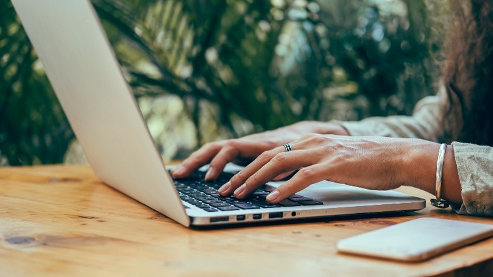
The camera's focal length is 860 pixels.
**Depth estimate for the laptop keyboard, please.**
820 mm

